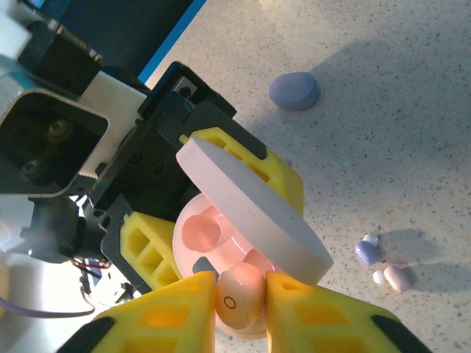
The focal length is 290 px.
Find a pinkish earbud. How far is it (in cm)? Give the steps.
Position in the image: (241, 284)
Endpoints: (240, 262), (240, 329)
Size in the image = 329 - 262 = 67 px
True size ≈ 1.9 cm
Depth = focal length * true size / size in the image = 290 * 1.9 / 67 = 8.2 cm
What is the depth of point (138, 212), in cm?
13.2
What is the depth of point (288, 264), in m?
0.070
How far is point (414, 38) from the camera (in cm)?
29.5
